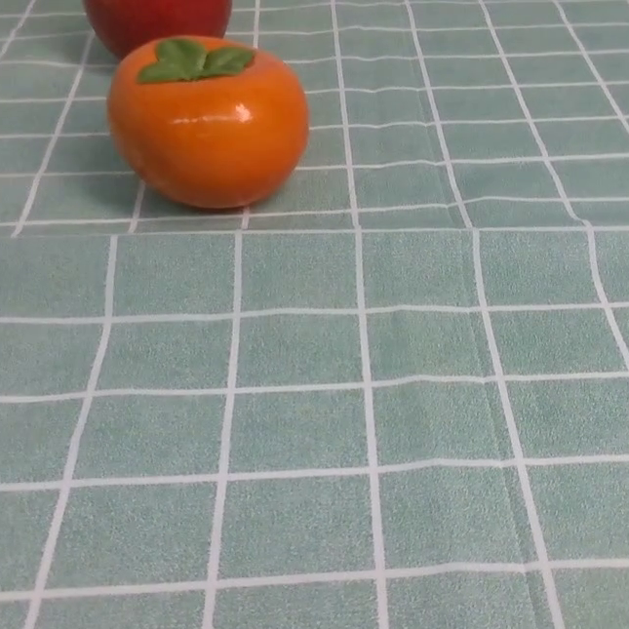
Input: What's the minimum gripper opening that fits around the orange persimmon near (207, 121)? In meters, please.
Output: Around 0.083 meters, I'd say.
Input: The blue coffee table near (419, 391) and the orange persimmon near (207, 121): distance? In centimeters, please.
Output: roughly 14.1 centimeters
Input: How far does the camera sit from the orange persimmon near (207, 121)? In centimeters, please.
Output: 35.0 centimeters or so.
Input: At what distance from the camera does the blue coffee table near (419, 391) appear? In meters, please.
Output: Roughly 0.307 meters.
